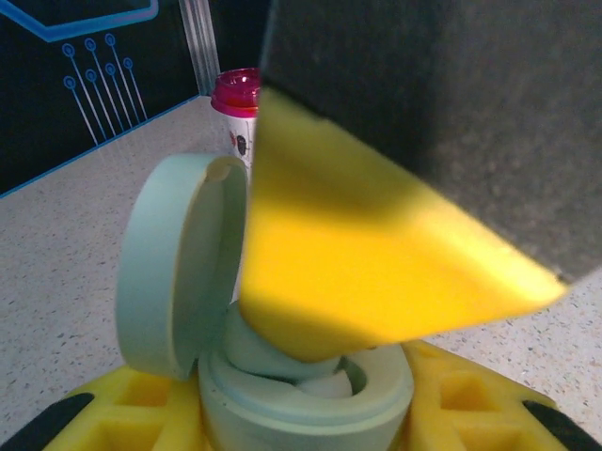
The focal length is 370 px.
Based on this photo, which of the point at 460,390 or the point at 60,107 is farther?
the point at 60,107

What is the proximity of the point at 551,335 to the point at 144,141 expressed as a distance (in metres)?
0.543

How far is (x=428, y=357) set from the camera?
0.240 ft

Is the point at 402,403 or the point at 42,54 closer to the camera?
the point at 402,403

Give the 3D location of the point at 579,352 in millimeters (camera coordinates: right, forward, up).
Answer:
(175, 227, -80)

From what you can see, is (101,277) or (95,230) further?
(95,230)

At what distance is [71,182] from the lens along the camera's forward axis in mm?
456

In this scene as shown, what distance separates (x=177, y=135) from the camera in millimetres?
557

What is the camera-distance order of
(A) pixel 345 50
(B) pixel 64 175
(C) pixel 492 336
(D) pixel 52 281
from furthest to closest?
(B) pixel 64 175, (D) pixel 52 281, (C) pixel 492 336, (A) pixel 345 50

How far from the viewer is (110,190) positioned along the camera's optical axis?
0.434 m

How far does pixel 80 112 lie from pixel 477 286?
640 millimetres

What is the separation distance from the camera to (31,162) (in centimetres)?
49.7

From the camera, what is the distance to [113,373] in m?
0.068

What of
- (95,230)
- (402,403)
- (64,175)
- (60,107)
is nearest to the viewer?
(402,403)

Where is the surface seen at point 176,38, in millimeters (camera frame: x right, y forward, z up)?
(-232, 677, 349)

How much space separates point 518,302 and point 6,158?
1.965 ft

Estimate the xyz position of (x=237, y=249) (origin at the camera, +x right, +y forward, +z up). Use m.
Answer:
(-0.017, 0.097, -0.007)

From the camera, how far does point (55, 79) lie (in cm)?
50.2

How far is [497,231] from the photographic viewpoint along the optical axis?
33mm

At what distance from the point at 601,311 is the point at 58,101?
65.3 cm

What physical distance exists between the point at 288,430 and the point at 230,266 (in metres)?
0.049

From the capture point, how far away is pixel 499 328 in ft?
0.804
